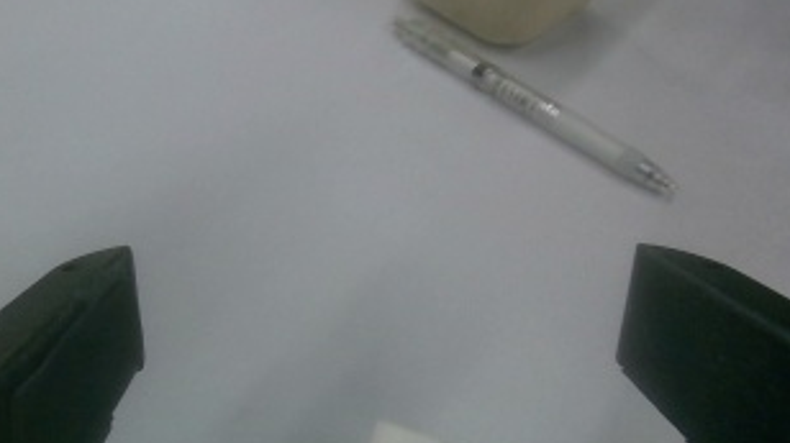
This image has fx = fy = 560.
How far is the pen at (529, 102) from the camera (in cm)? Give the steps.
Physical size ≈ 14.6 cm
Opposite edges: (396, 22), (674, 190)
Size in pixels = √((674 - 396)² + (190 - 22)²) = 325 px
Depth = focal length · physical size / size in pixels = 560 · 14.6 / 325 = 25.2 cm
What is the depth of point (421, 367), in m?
0.18
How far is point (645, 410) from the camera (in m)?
0.17
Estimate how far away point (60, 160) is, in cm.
22.6
